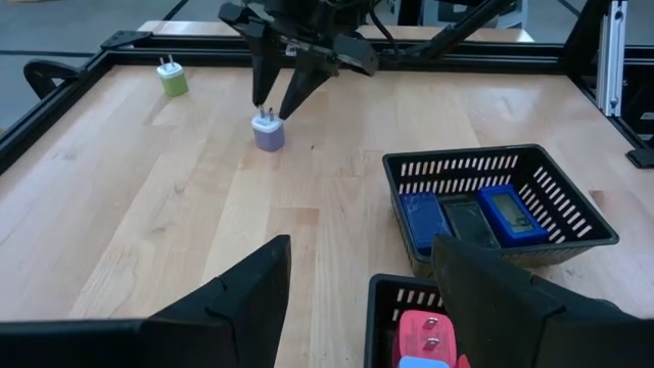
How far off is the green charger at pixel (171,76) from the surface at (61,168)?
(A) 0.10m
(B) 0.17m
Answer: B
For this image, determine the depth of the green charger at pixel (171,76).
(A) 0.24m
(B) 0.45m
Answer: B
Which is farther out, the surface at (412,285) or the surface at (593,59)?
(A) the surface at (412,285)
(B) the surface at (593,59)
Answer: B
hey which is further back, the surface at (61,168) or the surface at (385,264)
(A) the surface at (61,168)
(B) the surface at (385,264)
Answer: A
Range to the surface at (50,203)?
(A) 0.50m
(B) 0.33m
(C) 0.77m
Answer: B
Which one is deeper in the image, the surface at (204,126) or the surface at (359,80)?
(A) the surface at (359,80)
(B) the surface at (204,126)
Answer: A
